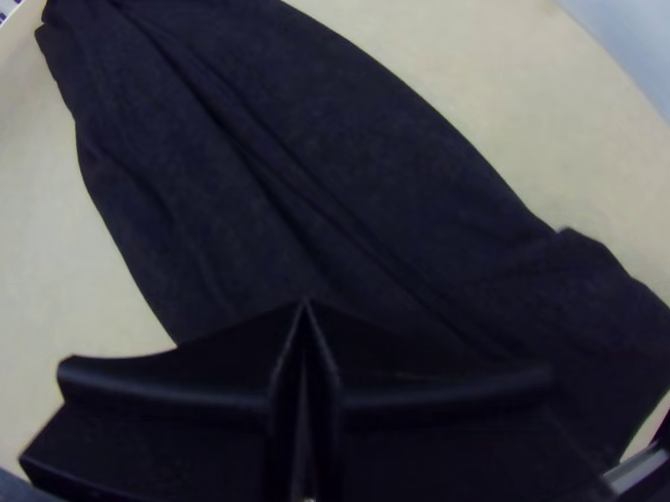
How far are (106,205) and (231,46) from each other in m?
0.136

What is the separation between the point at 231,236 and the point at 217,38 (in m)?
0.136

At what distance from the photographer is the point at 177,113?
187 mm

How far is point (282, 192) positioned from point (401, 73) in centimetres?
10.9

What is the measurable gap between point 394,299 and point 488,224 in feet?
0.219

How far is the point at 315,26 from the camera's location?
204mm

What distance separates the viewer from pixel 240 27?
0.640 ft

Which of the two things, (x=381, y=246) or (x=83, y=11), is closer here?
(x=381, y=246)

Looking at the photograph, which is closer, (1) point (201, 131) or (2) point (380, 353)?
(2) point (380, 353)

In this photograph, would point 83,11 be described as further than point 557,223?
Yes

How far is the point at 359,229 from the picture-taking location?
0.562 feet

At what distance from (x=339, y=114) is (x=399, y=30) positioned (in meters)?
0.084

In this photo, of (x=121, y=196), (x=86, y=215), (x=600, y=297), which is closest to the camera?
(x=600, y=297)

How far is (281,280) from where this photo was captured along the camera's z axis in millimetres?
172

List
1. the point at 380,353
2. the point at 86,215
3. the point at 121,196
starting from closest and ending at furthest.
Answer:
the point at 380,353 < the point at 121,196 < the point at 86,215

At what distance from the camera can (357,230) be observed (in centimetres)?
17.1

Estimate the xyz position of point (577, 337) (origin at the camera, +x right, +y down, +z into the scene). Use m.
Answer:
(0.121, 0.046, 0.142)

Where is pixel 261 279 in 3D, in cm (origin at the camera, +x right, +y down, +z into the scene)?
(-3.6, 1.5, 17.5)

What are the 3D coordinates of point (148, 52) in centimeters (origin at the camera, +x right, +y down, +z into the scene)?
(-13.1, -13.9, 19.6)

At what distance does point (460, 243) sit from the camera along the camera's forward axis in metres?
0.181

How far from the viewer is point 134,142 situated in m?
0.187

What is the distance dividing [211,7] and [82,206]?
17.7 cm

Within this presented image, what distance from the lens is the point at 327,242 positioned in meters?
0.171
